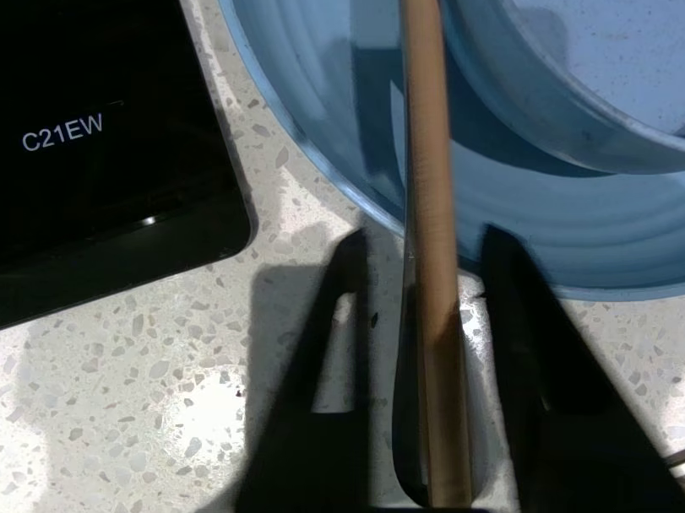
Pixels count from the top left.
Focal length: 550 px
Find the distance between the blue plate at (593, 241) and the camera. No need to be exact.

15 centimetres.

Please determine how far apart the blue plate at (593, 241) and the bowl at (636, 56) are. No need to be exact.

6 centimetres.

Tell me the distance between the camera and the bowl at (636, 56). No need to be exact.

16 centimetres.

